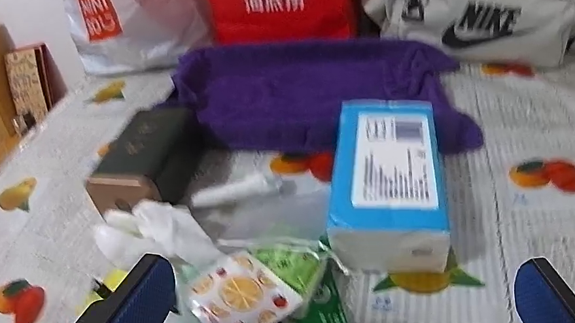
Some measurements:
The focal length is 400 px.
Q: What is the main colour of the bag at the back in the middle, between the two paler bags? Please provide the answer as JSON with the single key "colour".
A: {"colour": "red"}
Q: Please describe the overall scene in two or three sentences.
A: The photo shows a table with a pale, fruit-patterned covering, on which a blue and white box, a dark box and some crumpled, colourful wrappers are placed. Behind them lies a purple cloth item, and several bags stand along the back, including one with a Nike logo. The dark tips of a gripper are visible at the lower left and lower right.
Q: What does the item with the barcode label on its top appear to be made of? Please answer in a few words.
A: Cardboard or a similar paper-based packaging
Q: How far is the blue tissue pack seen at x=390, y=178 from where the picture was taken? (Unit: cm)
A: 31.3
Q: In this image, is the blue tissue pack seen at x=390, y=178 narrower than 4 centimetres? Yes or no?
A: no
